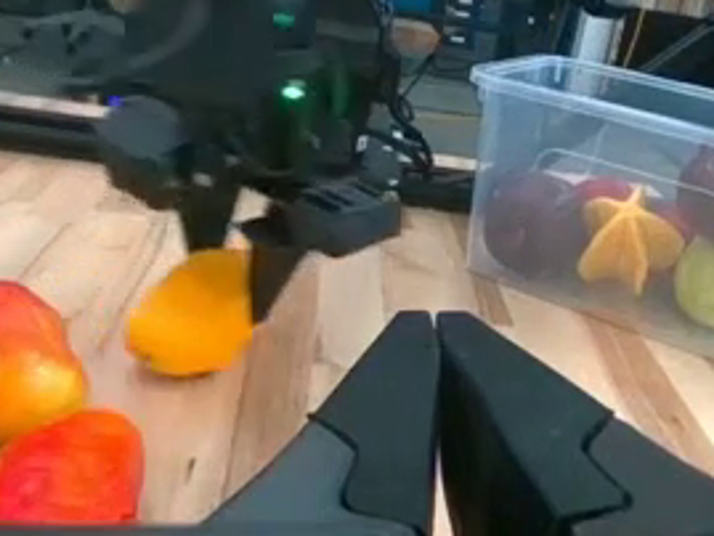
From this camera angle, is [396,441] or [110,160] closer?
[396,441]

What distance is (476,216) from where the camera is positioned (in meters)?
0.63

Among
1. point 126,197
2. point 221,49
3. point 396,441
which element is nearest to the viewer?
point 396,441

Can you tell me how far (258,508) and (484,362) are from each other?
0.115 feet

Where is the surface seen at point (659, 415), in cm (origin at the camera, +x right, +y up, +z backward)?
(17.3, -8.4, -49.8)

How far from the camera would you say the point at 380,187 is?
42.9cm

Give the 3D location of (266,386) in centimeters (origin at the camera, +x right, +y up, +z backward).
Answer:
(-4.8, -6.2, -46.3)

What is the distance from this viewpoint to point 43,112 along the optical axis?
82.6cm

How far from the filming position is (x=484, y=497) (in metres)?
0.08

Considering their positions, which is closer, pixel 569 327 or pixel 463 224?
pixel 569 327

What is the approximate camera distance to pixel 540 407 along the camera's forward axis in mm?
78

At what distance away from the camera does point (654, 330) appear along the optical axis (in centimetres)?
58.7

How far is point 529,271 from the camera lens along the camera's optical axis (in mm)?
624

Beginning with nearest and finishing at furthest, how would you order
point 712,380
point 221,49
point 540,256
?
point 221,49, point 712,380, point 540,256

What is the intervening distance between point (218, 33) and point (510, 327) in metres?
0.32

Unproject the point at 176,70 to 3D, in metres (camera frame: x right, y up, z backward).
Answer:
(-0.071, 0.078, -0.333)

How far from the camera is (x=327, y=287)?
0.59 meters

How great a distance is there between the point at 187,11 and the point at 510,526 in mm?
286

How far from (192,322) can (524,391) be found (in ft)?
1.26

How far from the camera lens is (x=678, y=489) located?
0.06 meters

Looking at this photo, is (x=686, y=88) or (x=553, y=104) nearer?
(x=553, y=104)

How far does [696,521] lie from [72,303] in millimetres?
494
